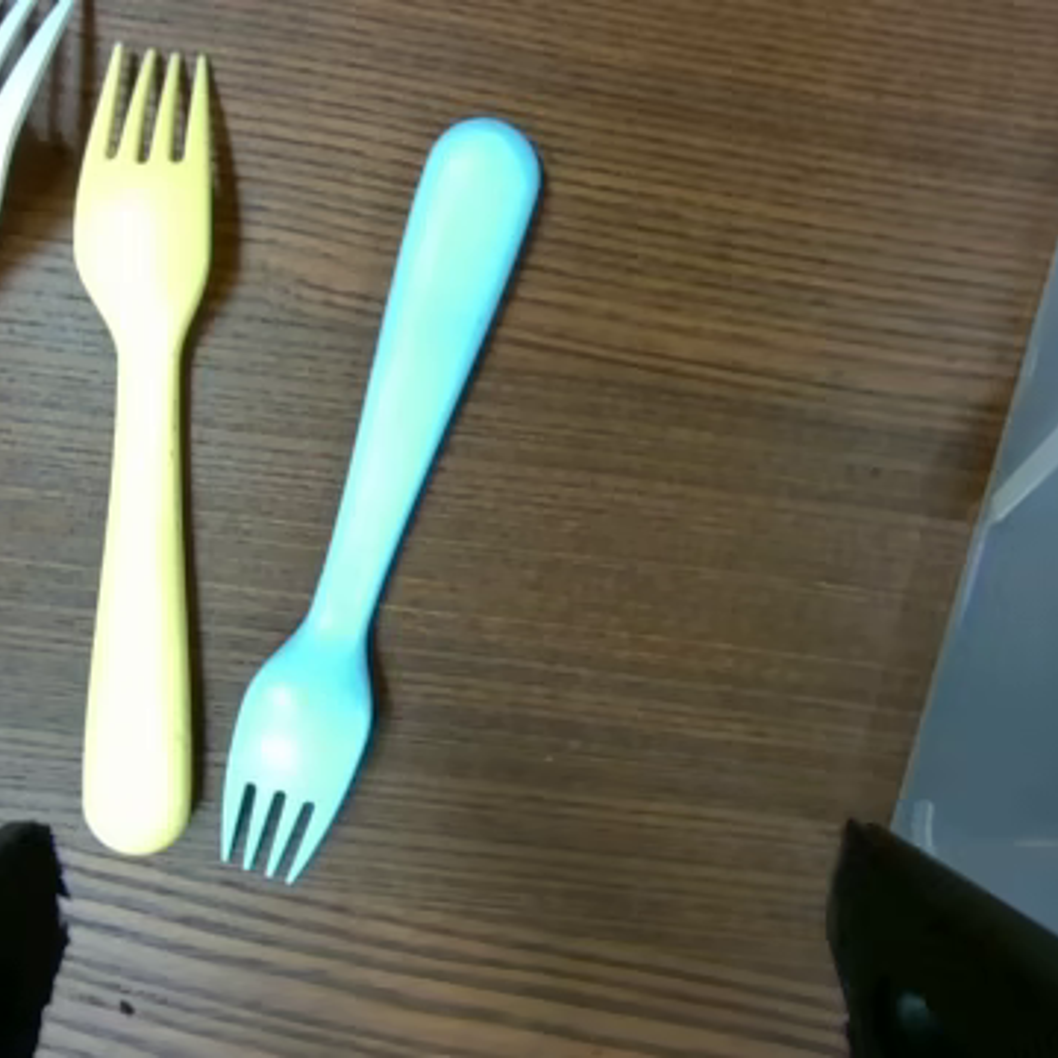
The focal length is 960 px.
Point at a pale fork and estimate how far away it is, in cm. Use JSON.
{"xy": [145, 216], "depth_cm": 18.1}
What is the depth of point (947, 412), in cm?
18.8
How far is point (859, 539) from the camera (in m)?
0.19
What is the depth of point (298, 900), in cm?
20.2
